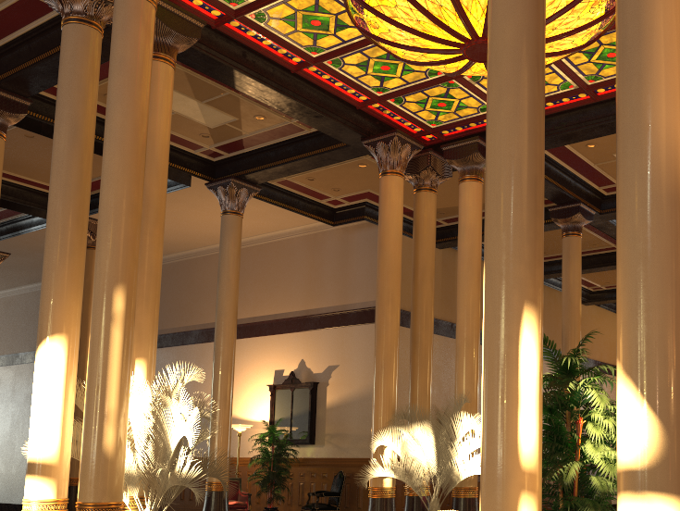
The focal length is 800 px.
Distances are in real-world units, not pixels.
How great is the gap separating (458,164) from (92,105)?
547cm

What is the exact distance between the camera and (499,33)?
16.0ft

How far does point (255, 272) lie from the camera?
739 inches

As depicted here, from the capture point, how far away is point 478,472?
10195 mm

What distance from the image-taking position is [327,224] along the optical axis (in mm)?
17518

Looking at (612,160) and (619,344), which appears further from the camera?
(612,160)

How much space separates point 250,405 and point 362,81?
922cm

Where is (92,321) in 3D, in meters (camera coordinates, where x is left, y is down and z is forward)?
(2.05, 0.58, 7.13)

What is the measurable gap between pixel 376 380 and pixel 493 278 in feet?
22.2

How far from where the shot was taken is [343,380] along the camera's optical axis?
16.3 metres

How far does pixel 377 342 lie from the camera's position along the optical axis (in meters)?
11.2

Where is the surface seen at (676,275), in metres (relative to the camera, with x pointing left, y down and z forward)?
(-1.70, 0.09, 3.92)

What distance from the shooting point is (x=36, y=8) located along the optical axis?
390 inches

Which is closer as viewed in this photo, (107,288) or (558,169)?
(107,288)

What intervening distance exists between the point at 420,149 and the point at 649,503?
8.87 metres

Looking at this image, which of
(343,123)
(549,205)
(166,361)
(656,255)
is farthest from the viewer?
(166,361)

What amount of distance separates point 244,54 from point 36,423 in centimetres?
507

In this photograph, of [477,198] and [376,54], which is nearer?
[376,54]

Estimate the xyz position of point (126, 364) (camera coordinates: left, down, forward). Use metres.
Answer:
(1.78, 0.94, 7.08)

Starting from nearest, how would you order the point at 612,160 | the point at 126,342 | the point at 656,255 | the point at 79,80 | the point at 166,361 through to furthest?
the point at 656,255 → the point at 126,342 → the point at 79,80 → the point at 612,160 → the point at 166,361

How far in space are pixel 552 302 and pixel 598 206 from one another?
286 inches

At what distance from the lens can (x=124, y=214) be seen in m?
7.33

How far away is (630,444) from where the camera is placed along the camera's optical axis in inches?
148
